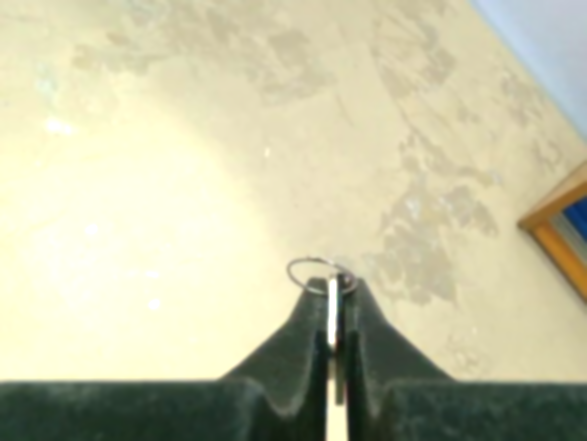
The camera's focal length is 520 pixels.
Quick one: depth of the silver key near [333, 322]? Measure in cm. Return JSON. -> {"value_cm": 10.8}
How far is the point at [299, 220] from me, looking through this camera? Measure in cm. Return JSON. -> {"value_cm": 43.5}
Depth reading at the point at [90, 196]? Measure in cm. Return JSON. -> {"value_cm": 40.2}
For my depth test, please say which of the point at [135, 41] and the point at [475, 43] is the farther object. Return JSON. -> {"value": "point at [475, 43]"}
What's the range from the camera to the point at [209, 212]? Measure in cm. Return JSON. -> {"value_cm": 41.9}
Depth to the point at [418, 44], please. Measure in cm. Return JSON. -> {"value_cm": 54.7}
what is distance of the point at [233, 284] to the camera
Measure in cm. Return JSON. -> {"value_cm": 40.1}
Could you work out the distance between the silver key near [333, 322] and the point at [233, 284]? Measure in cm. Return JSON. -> {"value_cm": 29.9}
